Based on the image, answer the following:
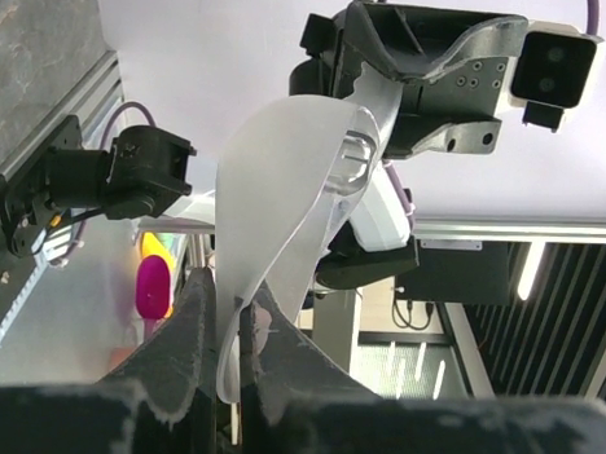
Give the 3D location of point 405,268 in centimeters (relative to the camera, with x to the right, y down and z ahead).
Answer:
(11.3, 4.6, 65.0)

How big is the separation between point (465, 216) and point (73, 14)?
26.94 inches

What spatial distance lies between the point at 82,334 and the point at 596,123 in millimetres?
793

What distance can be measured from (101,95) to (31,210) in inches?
11.07

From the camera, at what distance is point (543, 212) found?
3.188 ft

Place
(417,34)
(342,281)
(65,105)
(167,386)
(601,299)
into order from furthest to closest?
(601,299)
(342,281)
(65,105)
(417,34)
(167,386)

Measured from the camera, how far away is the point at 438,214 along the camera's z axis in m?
0.971

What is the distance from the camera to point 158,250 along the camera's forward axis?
0.999m

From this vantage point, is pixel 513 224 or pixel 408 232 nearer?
pixel 408 232

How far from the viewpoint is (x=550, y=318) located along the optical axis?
3759 millimetres

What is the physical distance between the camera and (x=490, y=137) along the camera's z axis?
34.9 cm

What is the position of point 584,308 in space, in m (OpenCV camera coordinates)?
(1.618, 0.468, 3.473)

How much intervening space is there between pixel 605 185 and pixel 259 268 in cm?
94.9

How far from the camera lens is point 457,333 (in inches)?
161.80

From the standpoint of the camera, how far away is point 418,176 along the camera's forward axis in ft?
3.030

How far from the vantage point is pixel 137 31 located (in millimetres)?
777

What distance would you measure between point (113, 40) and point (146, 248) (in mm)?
363

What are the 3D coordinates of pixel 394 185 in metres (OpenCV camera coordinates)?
(0.092, -0.043, 0.592)

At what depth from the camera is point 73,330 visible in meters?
0.660

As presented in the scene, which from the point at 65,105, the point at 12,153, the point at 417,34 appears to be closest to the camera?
the point at 417,34

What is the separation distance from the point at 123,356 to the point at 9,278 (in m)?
0.412

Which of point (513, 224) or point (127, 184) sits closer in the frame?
point (127, 184)

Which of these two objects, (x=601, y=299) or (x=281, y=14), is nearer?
(x=281, y=14)
